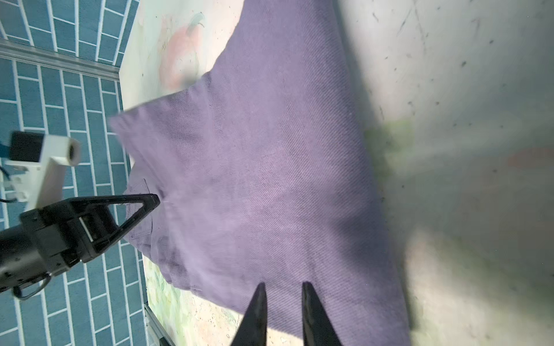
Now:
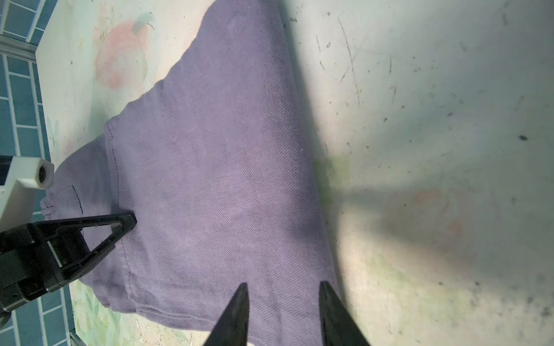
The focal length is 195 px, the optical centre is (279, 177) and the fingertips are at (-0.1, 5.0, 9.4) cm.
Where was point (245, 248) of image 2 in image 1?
[285, 230]
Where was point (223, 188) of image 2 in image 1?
[266, 167]
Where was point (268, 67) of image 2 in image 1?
[311, 28]
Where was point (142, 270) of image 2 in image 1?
[191, 252]
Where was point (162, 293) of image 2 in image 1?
[204, 276]
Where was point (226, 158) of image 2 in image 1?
[269, 136]
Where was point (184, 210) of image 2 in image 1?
[227, 194]
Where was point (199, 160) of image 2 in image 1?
[244, 144]
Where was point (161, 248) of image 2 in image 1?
[201, 233]
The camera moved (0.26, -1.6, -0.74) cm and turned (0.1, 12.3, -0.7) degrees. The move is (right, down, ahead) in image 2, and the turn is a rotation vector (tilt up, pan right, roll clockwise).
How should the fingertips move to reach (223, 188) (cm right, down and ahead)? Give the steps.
Match in image 1: (266, 167)
Lens distortion: small
With the camera's turn undone = (266, 167) rotated by (-0.1, -12.3, 0.7) degrees = (223, 167)
Parallax in y = 167 - 188 = -21 px
Pixels from centre = 167 - 177 = -10 px
Depth = (focal length * move down - pixels from centre * move ahead) / parallax = (195 * (-1.6) - (-10) * (-0.74)) / (-21) = (-312 - 7.4) / (-21) = -319.4 / (-21) = 15.2 cm
Right of the camera = (x - centre x) * depth / focal length = (223 - 279) * 15.2 / 195 = -4.4 cm
Down from the camera = (y - centre y) * depth / focal length = (188 - 177) * 15.2 / 195 = 0.9 cm
Offset = (right, down, depth) - fingertips = (-4.4, 0.9, 15.2) - (-0.1, 5.0, 9.4) = (-4.3, -4.1, 5.8) cm
Between the fingers? no
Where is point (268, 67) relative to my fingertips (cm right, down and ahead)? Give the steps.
Match in image 1: (311, 28)
Lens distortion: small
With the camera's turn undone = (311, 28) rotated by (-0.1, -12.3, 0.7) degrees = (271, 31)
Parallax in y = 31 - 67 = -36 px
Pixels from centre = 31 - 177 = -146 px
Depth = (focal length * move down - pixels from centre * move ahead) / parallax = (195 * (-1.6) - (-146) * (-0.74)) / (-36) = (-312 - 108.04) / (-36) = -420.04 / (-36) = 11.7 cm
Right of the camera: about -0.7 cm
Down from the camera: about -6.2 cm
Offset = (right, down, depth) - fingertips = (-0.7, -6.2, 11.7) - (-0.1, 5.0, 9.4) = (-0.6, -11.2, 2.3) cm
Between the fingers? no
